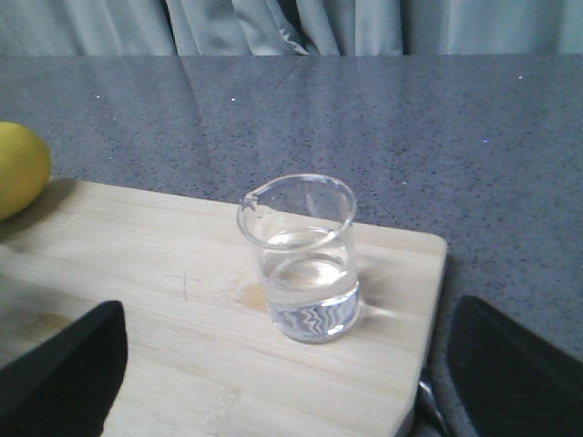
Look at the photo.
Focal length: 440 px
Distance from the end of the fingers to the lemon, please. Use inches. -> Distance from the fingertips to the lemon: 10 inches.
